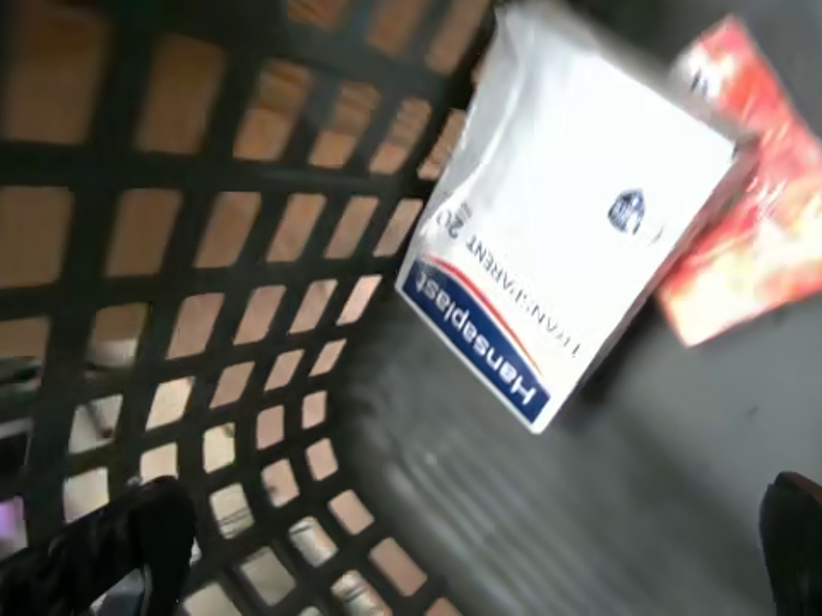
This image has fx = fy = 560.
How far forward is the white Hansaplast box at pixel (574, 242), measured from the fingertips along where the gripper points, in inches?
3.7 inches more.

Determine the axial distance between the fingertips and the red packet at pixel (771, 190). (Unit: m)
About 0.086 metres.

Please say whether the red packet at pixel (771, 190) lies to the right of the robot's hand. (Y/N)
Y

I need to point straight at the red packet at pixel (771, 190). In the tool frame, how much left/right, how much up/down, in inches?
The gripper should go 3.3 inches right and 1.3 inches up.

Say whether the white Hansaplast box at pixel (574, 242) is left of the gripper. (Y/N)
N

